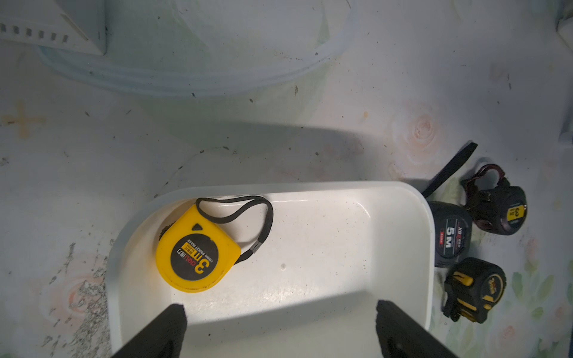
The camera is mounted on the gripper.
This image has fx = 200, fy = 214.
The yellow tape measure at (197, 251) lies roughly 4 in from the fingertips.
